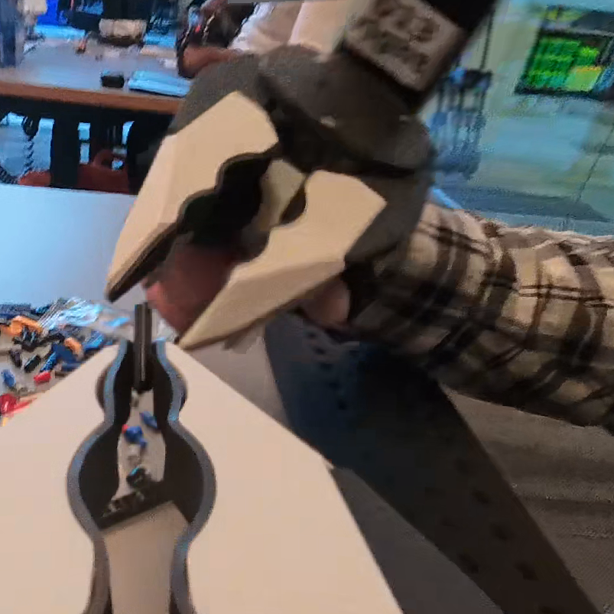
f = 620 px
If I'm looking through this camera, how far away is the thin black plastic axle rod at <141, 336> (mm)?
131 millimetres
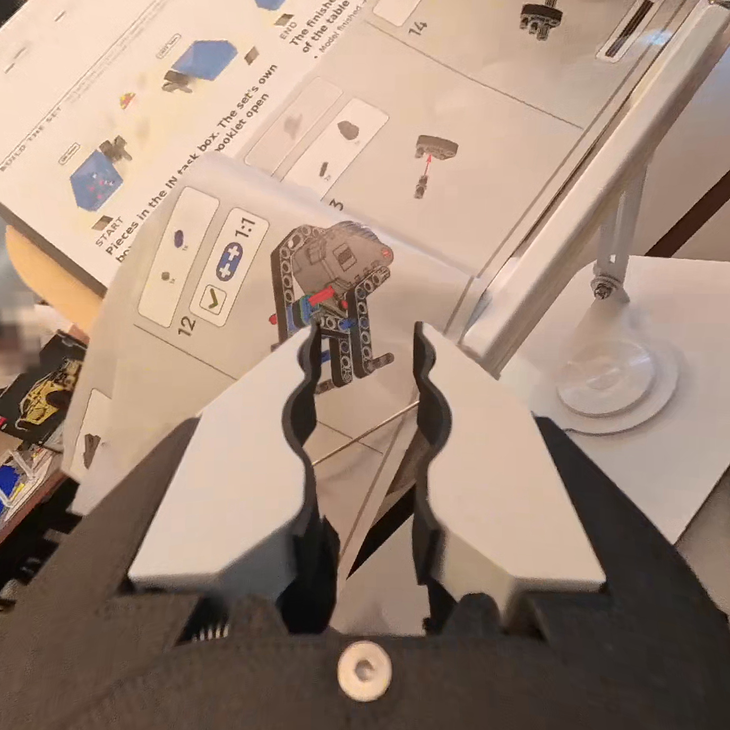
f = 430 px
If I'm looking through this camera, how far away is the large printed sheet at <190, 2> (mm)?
227 millimetres
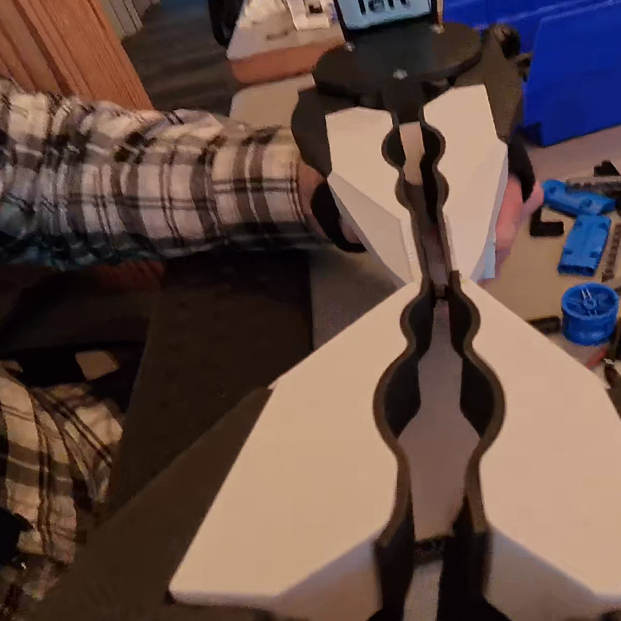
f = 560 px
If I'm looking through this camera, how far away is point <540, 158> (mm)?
438 millimetres
